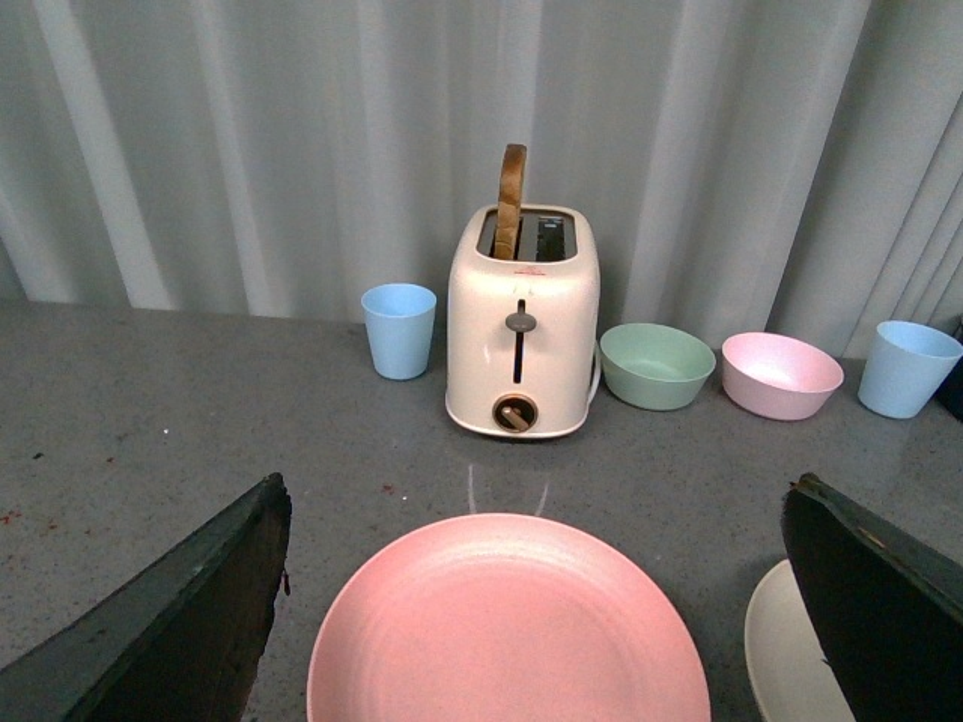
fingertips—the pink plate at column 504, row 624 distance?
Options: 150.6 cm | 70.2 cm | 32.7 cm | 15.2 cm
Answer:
32.7 cm
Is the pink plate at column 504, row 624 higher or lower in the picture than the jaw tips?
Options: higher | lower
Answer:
lower
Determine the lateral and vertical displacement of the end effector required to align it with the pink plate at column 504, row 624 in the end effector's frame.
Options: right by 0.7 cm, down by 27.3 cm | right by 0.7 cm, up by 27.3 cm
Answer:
right by 0.7 cm, down by 27.3 cm
